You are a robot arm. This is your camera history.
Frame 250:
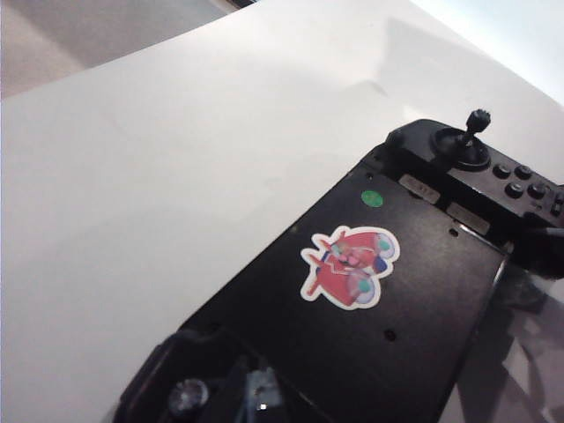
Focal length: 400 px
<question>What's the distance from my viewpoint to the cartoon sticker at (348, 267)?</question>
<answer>154 millimeters</answer>
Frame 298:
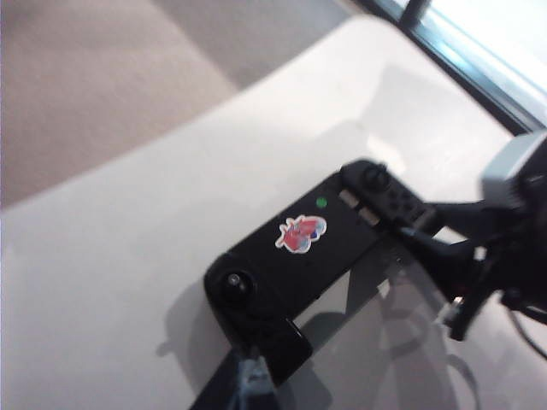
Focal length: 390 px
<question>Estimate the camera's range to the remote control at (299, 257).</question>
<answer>338 millimeters</answer>
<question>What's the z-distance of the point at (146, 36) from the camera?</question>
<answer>1329 millimeters</answer>
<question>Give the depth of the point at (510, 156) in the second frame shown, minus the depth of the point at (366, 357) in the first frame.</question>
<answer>132 millimeters</answer>
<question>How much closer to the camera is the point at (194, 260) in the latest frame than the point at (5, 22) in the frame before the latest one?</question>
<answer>826 millimeters</answer>
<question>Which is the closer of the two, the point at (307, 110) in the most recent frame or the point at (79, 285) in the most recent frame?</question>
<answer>the point at (79, 285) in the most recent frame</answer>
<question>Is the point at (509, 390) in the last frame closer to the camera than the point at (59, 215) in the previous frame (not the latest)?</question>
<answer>no</answer>
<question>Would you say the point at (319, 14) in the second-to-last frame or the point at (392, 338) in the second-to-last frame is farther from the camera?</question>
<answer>the point at (319, 14) in the second-to-last frame</answer>
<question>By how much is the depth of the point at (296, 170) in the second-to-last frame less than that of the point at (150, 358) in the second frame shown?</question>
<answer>96 millimeters</answer>
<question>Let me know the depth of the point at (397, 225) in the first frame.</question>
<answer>174 millimeters</answer>
